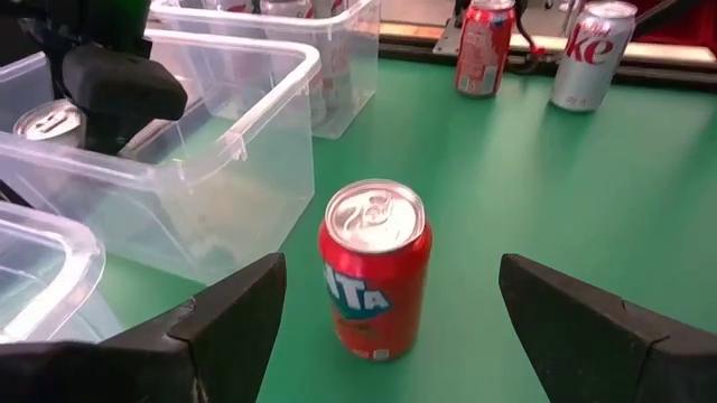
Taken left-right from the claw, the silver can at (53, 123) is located twenty-six centimetres to the left.
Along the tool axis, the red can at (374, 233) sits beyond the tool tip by seven centimetres.
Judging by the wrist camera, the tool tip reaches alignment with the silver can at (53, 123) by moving up.
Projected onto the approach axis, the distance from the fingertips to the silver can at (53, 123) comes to nineteen centimetres.
